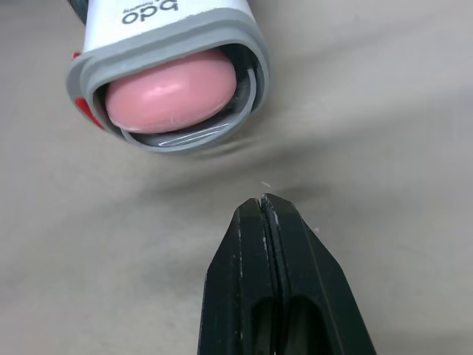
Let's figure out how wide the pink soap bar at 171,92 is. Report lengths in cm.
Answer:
2
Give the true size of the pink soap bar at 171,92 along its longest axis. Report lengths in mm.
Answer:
48
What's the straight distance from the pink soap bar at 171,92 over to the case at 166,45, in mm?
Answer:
15
